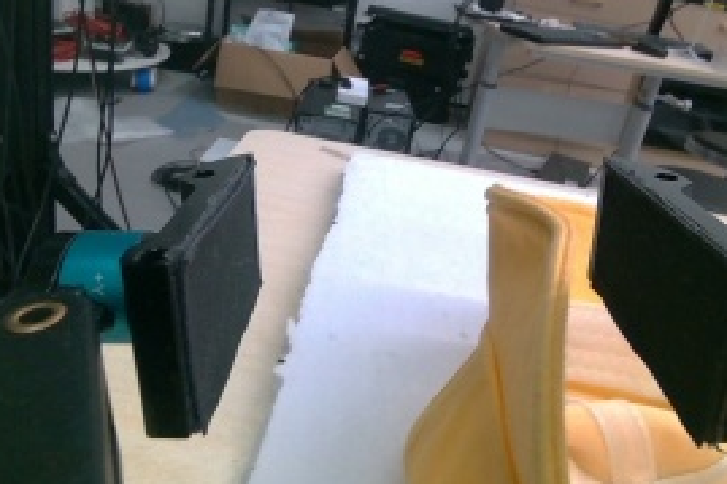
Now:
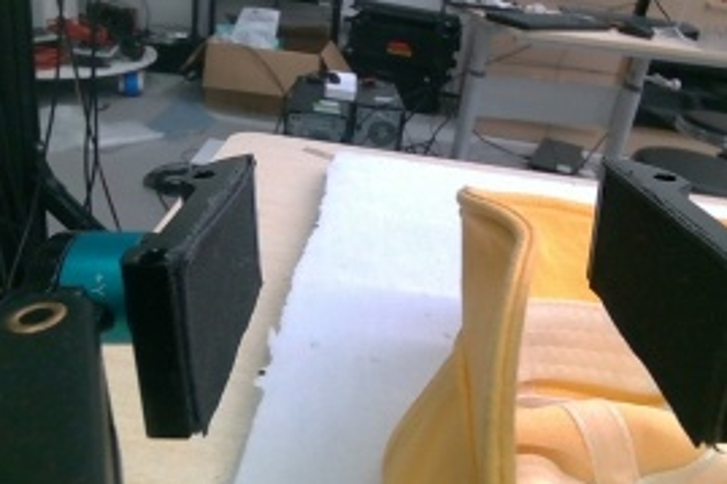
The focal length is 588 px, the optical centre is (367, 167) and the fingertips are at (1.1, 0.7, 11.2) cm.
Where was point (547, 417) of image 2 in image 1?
[569, 416]
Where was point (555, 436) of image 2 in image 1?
[575, 435]
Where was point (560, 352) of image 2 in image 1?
[579, 354]
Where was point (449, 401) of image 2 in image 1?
[477, 391]
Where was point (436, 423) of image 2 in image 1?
[463, 412]
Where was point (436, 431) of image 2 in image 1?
[463, 420]
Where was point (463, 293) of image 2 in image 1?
[490, 287]
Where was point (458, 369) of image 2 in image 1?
[485, 363]
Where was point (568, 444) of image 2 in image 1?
[588, 443]
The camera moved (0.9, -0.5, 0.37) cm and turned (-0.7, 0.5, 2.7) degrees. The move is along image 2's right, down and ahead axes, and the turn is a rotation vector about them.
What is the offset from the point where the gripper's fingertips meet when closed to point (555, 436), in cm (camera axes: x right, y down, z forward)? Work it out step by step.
In image 1: (575, 435)
Lens distortion: small
Without the rotation = (575, 435) rotated by (0.7, -0.5, -2.7) degrees = (580, 416)
Disparity in x = 580 - 555 = 25 px
Pixels from centre = 580 - 367 = 213 px
Depth = (focal length × move right - pixels from centre × move ahead) / disparity = (588 × 0.9 - 213 × 0.37) / 25 = (529.2 - 78.81) / 25 = 450.39 / 25 = 18.0 cm
Right of the camera = (x - centre x) × depth / focal length = (555 - 367) × 18.0 / 588 = 5.8 cm
Down from the camera = (y - centre y) × depth / focal length = (436 - 167) × 18.0 / 588 = 8.2 cm
Offset = (right, down, depth) - fingertips = (5.8, 8.2, 18.0) - (1.1, 0.7, 11.2) = (4.7, 7.5, 6.8) cm
If I closed now, would that point be between the fingertips? no
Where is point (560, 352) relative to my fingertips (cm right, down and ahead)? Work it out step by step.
In image 1: (579, 354)
Lens distortion: small
Without the rotation = (579, 354) rotated by (0.7, -0.5, -2.7) degrees = (581, 336)
Disparity in x = 581 - 560 = 21 px
Pixels from centre = 581 - 367 = 214 px
Depth = (focal length × move right - pixels from centre × move ahead) / disparity = (588 × 0.9 - 214 × 0.37) / 21 = (529.2 - 79.18) / 21 = 450.02 / 21 = 21.4 cm
Right of the camera = (x - centre x) × depth / focal length = (560 - 367) × 21.4 / 588 = 7.0 cm
Down from the camera = (y - centre y) × depth / focal length = (352 - 167) × 21.4 / 588 = 6.7 cm
Offset = (right, down, depth) - fingertips = (7.0, 6.7, 21.4) - (1.1, 0.7, 11.2) = (5.9, 6.0, 10.2) cm
If I closed now, would that point be between the fingertips? no
